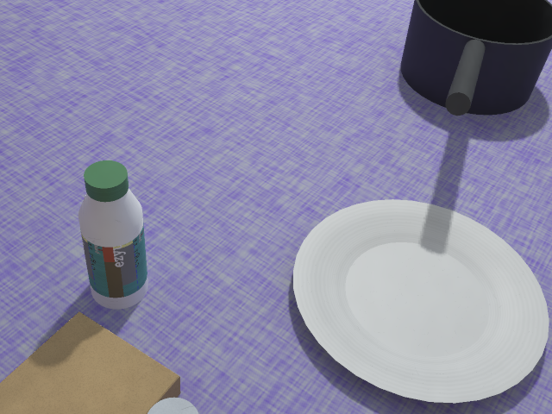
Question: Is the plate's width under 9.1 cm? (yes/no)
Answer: no

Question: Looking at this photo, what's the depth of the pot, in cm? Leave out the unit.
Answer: 72.7

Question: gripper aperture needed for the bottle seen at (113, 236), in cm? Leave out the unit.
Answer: 4.4

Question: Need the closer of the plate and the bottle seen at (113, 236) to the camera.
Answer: bottle

